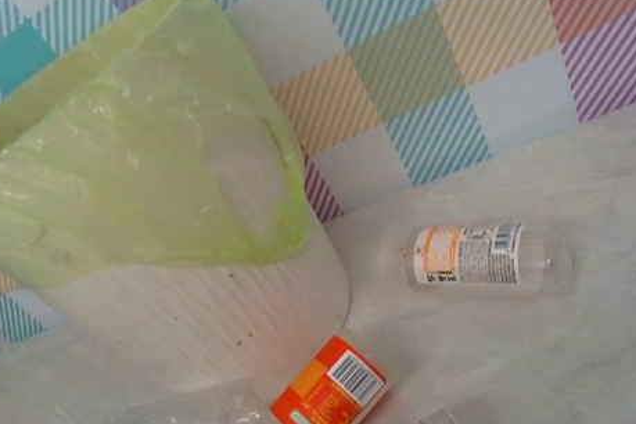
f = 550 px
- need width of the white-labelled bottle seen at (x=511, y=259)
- 5.3 cm
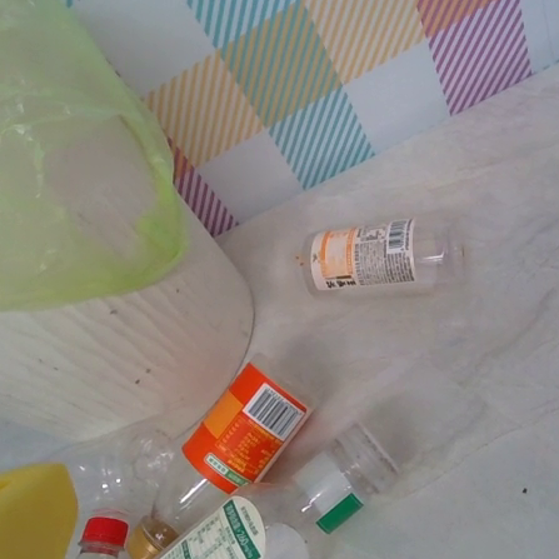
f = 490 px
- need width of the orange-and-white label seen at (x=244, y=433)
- 5.3 cm
